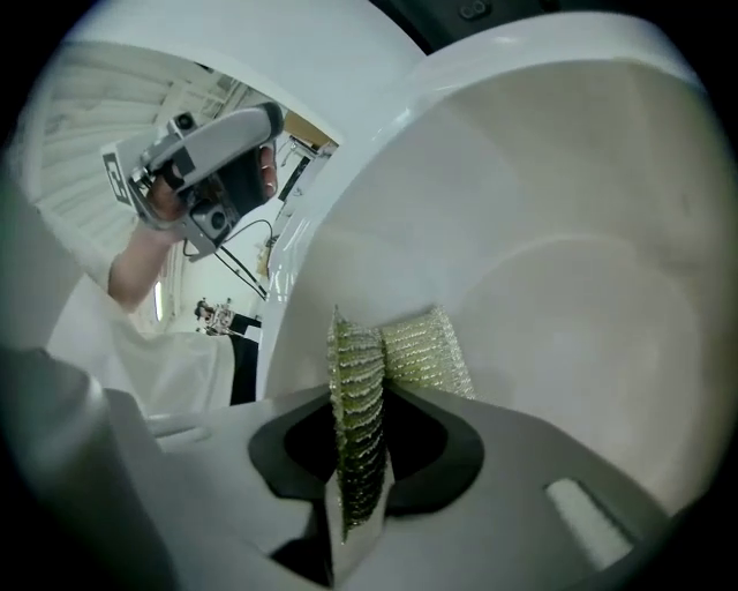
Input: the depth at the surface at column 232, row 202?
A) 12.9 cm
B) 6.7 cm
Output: A) 12.9 cm
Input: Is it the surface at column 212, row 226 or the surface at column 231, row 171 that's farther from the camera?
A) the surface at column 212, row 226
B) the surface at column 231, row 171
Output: A) the surface at column 212, row 226
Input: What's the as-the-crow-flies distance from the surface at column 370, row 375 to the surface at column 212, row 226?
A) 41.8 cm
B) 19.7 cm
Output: B) 19.7 cm
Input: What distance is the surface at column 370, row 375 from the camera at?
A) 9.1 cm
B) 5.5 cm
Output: A) 9.1 cm
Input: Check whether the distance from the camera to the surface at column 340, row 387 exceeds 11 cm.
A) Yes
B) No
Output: B) No
